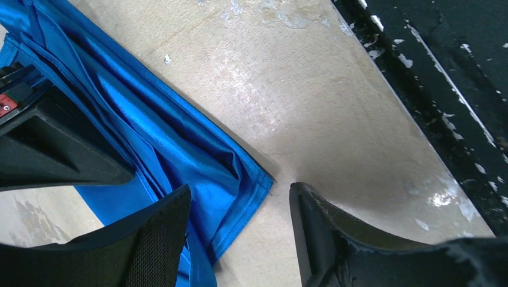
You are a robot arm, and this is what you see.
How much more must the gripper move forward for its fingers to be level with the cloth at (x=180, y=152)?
0.031 m
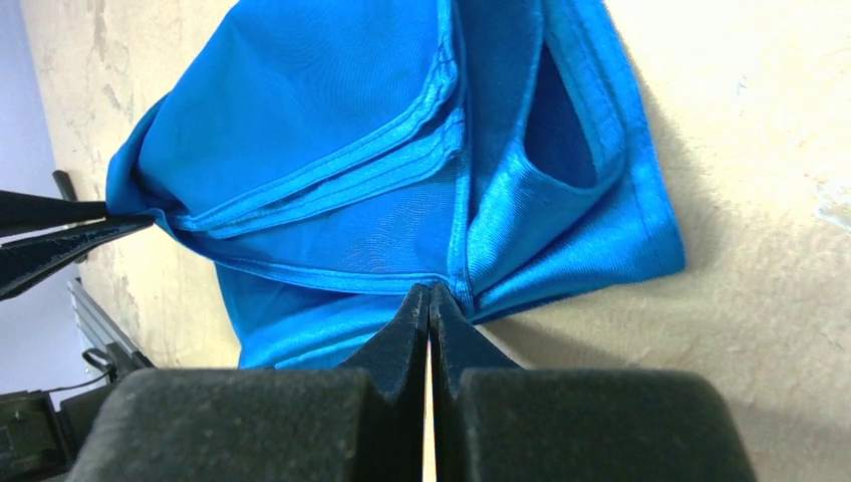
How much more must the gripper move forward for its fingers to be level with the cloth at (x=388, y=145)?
0.035 m
